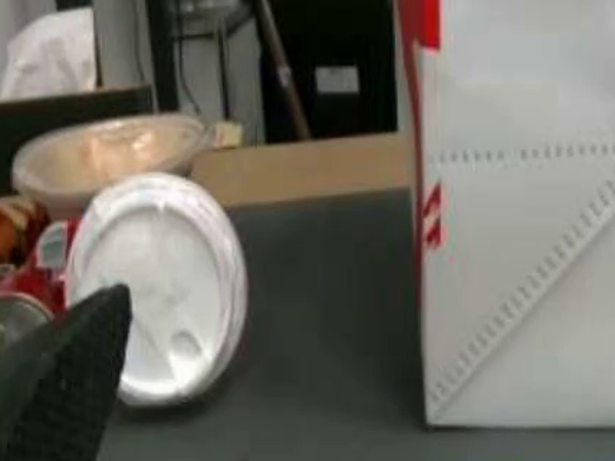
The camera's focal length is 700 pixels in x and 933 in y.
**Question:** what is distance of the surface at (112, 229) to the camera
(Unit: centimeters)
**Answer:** 32.1

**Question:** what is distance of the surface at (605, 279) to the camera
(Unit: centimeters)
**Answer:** 26.7

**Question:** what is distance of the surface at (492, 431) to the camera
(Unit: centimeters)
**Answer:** 28.8

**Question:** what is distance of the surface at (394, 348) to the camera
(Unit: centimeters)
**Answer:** 36.2

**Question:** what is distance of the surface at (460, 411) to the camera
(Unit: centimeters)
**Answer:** 28.8

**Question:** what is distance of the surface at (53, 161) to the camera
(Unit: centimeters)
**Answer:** 57.7

